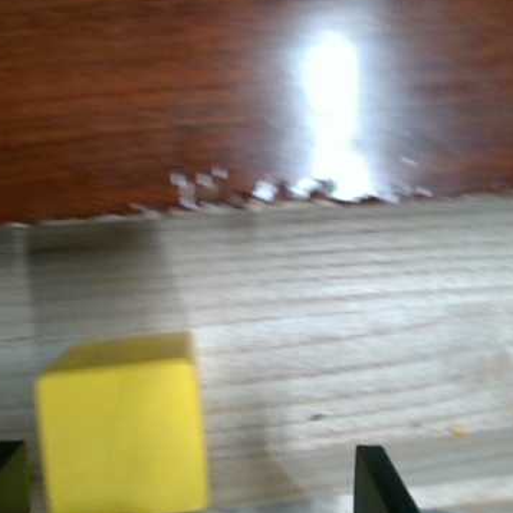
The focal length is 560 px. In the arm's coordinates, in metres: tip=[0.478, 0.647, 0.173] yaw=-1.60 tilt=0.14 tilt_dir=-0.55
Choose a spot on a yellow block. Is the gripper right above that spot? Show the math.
Yellow block: pixel (119, 404)
Going straight down, the gripper lands at: (196, 446)
Error right in the picture ≈ -0.023 m
Error up in the picture ≈ 0.014 m
Picture right, in the arm's axes = (cos(yaw), sin(yaw)) = (cos(-1.60), sin(-1.60)) = (-0.029, -1.000)
Picture up, in the arm's axes = (-sin(yaw), cos(yaw)) = (1.000, -0.029)
Move = error right × picture right + error up × picture up = -0.023 × (-0.029, -1.000) + 0.014 × (1.000, -0.029) = (0.015, 0.023) m
New position = tip + move = (0.478, 0.647) + (0.015, 0.023) = (0.493, 0.670) m
Length of the move = √(0.015² + 0.023²) = 0.027 m
Lined up (within 0.02 m)? 0.027 ≥ 0.02, so no
